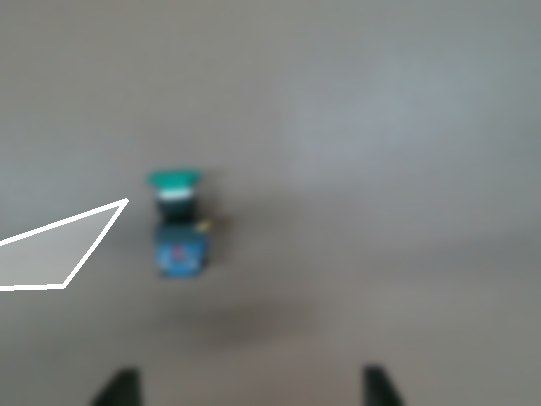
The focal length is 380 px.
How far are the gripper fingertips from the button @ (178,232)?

Around 13.8 cm.

